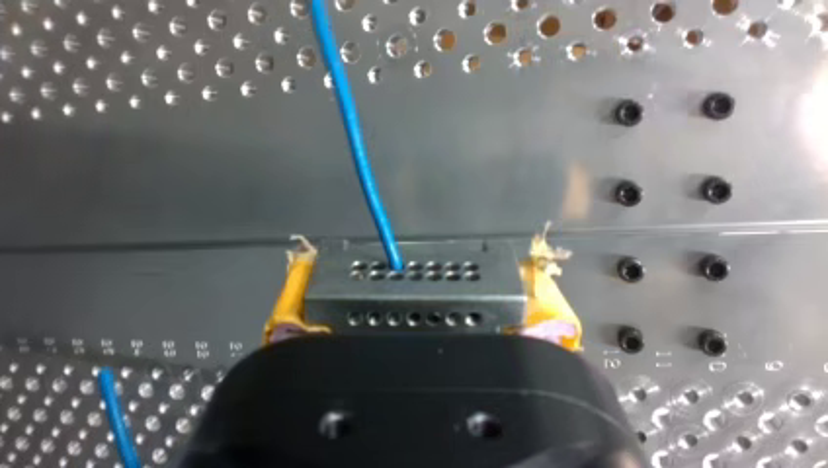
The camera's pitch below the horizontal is 69°.
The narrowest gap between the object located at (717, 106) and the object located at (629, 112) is 2 cm.
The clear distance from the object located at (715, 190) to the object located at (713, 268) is 2 cm.
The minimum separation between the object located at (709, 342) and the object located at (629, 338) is 2 cm.
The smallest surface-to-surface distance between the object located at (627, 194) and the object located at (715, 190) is 2 cm.
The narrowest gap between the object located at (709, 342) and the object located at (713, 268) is 2 cm.
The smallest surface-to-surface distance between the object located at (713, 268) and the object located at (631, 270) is 2 cm.
